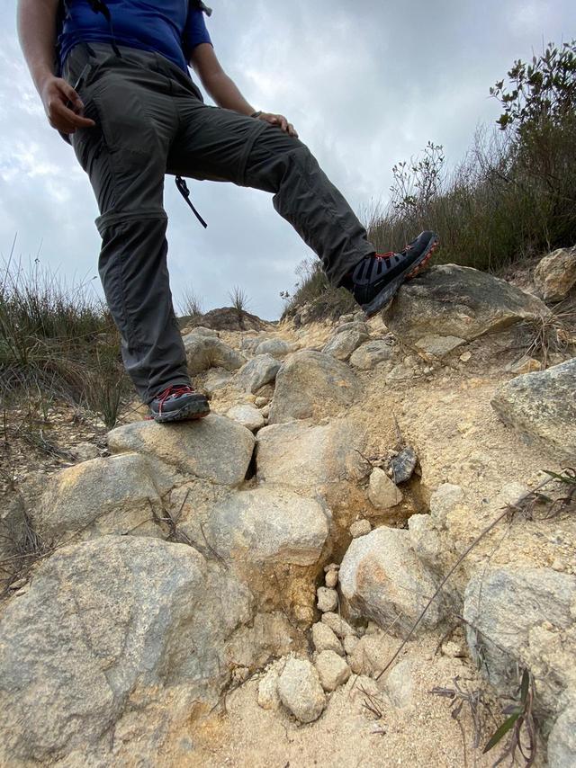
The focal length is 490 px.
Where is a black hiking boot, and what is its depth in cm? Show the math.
Position in the image: (389, 272)
Edges: (355, 298), (437, 236)
Span in the image = √((437 - 355)² + (298 - 236)²) = 103 px
Real span ≈ 29.5 cm
Distance from the camera = focal length · real span / span in the image = 490 · 29.5 / 103 = 140.3 cm
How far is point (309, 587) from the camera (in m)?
1.127
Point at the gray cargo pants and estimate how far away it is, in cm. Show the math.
Position in the image: (191, 148)
Edges: (129, 49), (188, 380)
Span in the image = √((188 - 129)² + (380 - 49)²) = 336 px
Real span ≈ 94.2 cm
Distance from the camera = focal length · real span / span in the image = 490 · 94.2 / 336 = 137.4 cm
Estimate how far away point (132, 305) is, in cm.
135.8
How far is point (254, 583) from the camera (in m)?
1.102
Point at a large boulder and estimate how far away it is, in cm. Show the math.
Position in the image: (457, 306)
Edges: (385, 309), (540, 300)
Span in the image = √((540 - 385)² + (309 - 300)²) = 155 px
Real span ≈ 48.6 cm
Distance from the camera = focal length · real span / span in the image = 490 · 48.6 / 155 = 153.6 cm
